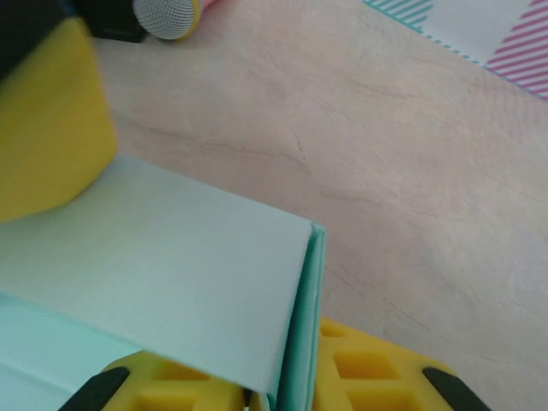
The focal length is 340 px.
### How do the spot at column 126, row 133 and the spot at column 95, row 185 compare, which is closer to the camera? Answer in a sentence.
The spot at column 95, row 185 is closer.

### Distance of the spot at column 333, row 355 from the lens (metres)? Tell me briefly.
Depth: 0.068 meters.

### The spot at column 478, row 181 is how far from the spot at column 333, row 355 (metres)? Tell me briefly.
Looks like 0.235 meters.

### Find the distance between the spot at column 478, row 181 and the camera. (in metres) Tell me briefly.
0.249 meters from the camera.

